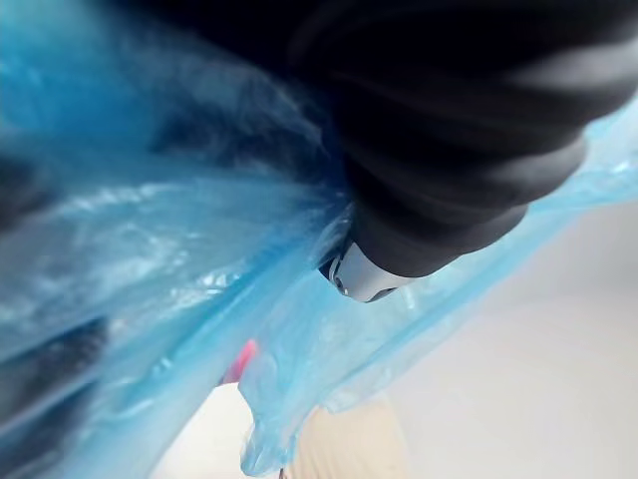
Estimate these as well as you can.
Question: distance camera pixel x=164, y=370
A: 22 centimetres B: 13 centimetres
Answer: B: 13 centimetres

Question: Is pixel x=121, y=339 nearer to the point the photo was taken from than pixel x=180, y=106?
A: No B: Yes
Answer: A: No

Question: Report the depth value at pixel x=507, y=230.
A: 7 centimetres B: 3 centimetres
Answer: A: 7 centimetres

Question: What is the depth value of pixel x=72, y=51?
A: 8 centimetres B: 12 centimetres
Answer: A: 8 centimetres

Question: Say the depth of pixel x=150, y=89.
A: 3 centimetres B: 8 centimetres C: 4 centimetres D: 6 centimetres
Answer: B: 8 centimetres

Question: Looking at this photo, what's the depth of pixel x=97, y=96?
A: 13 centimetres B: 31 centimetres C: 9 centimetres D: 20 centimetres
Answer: C: 9 centimetres

